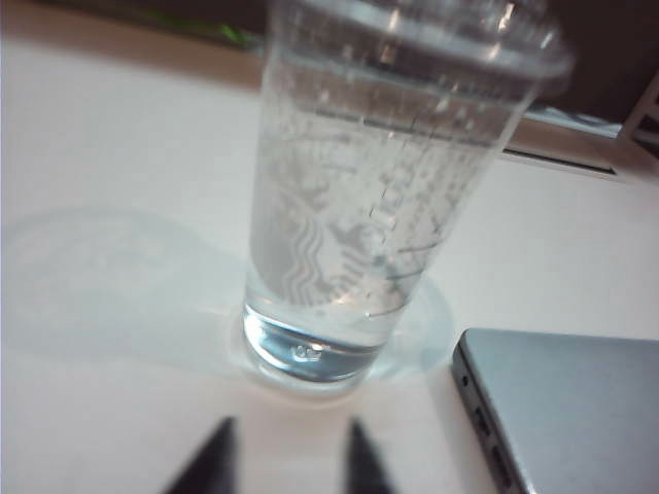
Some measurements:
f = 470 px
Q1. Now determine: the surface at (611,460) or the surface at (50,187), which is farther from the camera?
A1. The surface at (50,187)

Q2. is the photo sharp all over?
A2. no, it's soft and grainy, and the dark tips at the bottom edge are really blurry.

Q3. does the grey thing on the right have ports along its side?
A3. yes, there are a few small port openings along its edge.

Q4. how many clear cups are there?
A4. just one

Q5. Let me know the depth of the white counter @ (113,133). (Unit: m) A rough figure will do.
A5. 0.31 m

